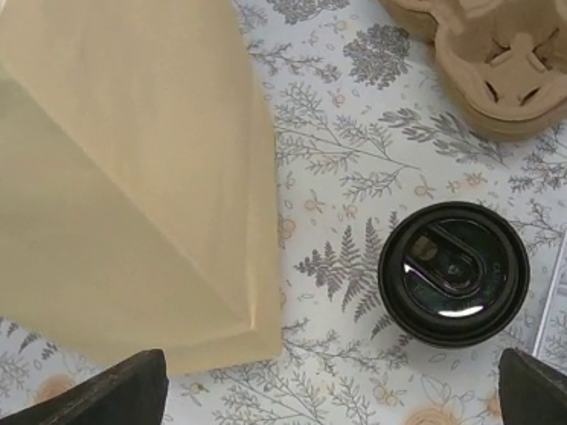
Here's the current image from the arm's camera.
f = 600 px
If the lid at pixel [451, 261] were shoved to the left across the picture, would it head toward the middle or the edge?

the middle

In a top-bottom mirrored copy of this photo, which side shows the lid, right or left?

right

